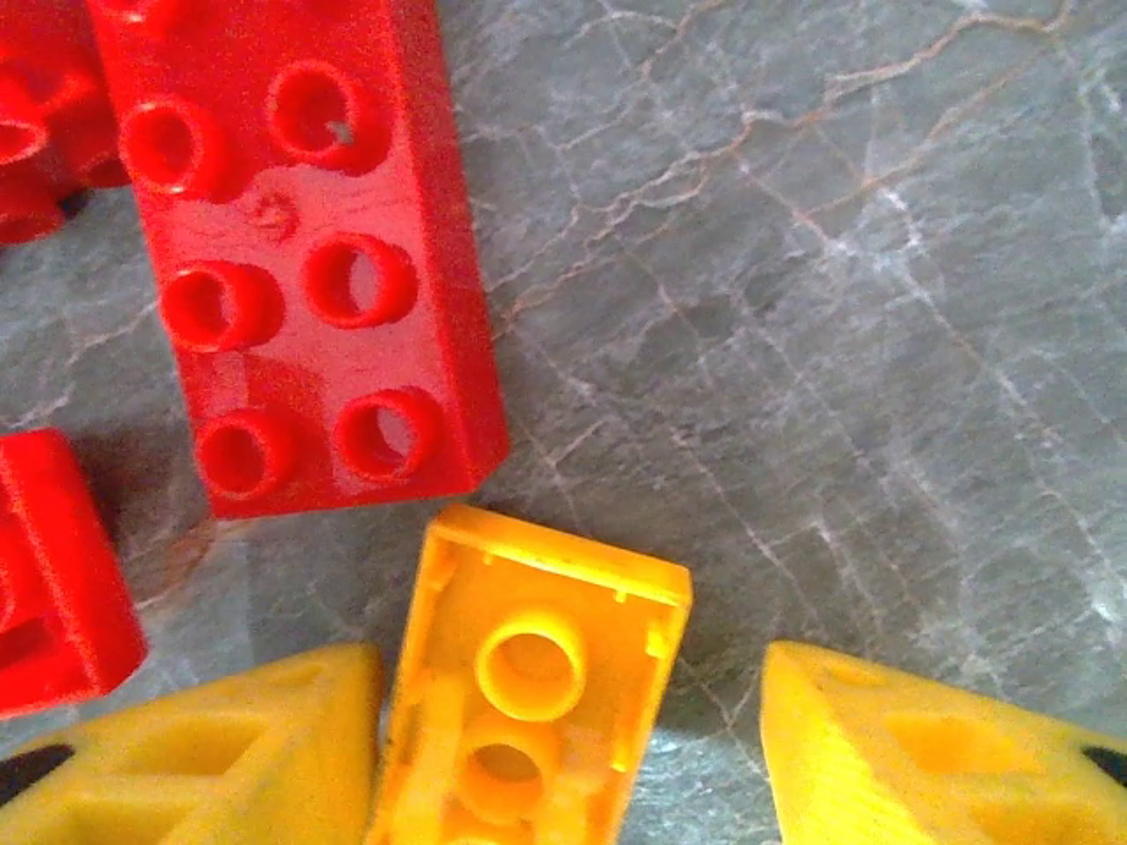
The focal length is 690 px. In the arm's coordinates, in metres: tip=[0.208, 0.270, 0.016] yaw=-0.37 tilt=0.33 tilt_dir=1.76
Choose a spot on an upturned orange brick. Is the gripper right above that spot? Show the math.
Upturned orange brick: pixel (529, 705)
Where the gripper would land: (573, 675)
Error right in the image ≈ -0.004 m
Error up in the image ≈ 0.001 m
Image right, in the arm's axes = (cos(yaw), sin(yaw)) = (cos(-0.37), sin(-0.37)) = (0.932, -0.362)
Image up, in the arm's axes = (-sin(yaw), cos(yaw)) = (0.362, 0.932)
Move = error right · image right + error up · image up = -0.004 · (0.932, -0.362) + 0.001 · (0.362, 0.932) = (-0.003, 0.002) m
New position = tip + move = (0.208, 0.270) + (-0.003, 0.002) = (0.205, 0.272) m
Length of the move = √((-0.003)² + 0.002²) = 0.004 m
Lined up (within 0.02 m)? 0.004 < 0.02, so yes
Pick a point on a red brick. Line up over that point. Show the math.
Red brick: pixel (300, 264)
Where the gripper would land: (573, 675)
Error right in the image ≈ -0.026 m
Error up in the image ≈ 0.053 m
Image right, in the arm's axes = (cos(yaw), sin(yaw)) = (cos(-0.37), sin(-0.37)) = (0.932, -0.362)
Image up, in the arm's axes = (-sin(yaw), cos(yaw)) = (0.362, 0.932)
Move = error right · image right + error up · image up = -0.026 · (0.932, -0.362) + 0.053 · (0.362, 0.932) = (-0.005, 0.059) m
New position = tip + move = (0.208, 0.270) + (-0.005, 0.059) = (0.203, 0.329) m
Length of the move = √((-0.005)² + 0.059²) = 0.059 m
Lined up already (within 0.02 m)? 0.059 ≥ 0.02, so no
